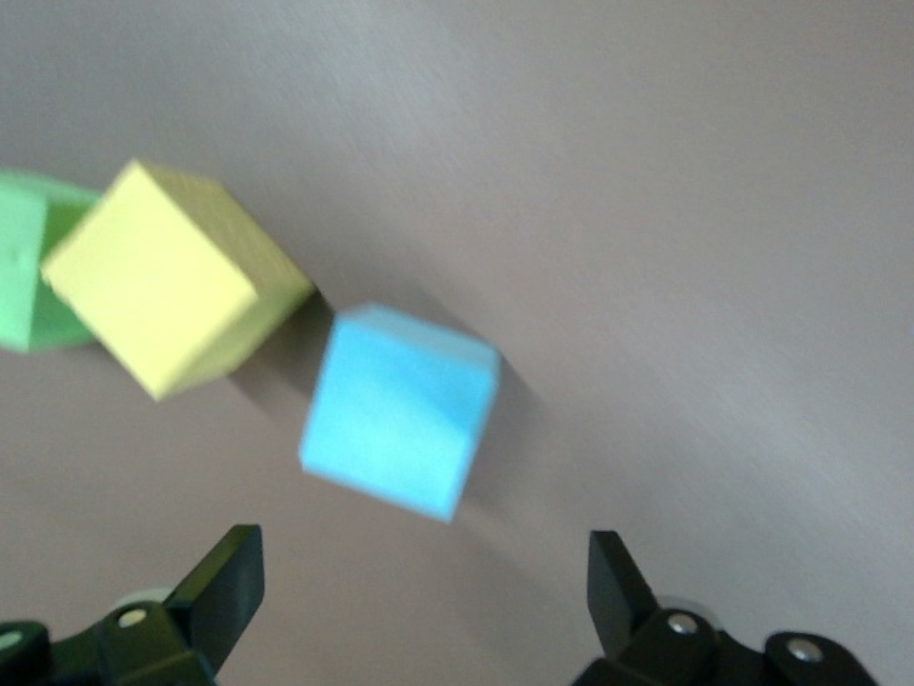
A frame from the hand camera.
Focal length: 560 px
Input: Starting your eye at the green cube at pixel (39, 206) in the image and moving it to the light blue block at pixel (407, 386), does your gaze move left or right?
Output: right
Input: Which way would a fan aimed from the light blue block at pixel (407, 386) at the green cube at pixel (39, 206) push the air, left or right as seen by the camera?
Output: left
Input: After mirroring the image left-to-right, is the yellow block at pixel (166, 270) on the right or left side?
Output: right
